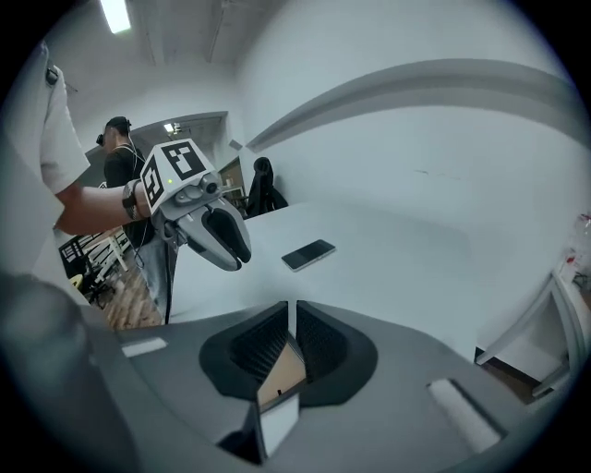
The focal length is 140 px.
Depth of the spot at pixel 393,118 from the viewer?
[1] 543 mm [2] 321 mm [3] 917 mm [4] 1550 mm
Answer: 1
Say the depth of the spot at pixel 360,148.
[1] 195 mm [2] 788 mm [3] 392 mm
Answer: 2
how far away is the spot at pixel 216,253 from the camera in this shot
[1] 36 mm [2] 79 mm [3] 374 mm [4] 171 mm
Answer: 4
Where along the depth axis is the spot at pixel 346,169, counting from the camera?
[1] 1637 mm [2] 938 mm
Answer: 2
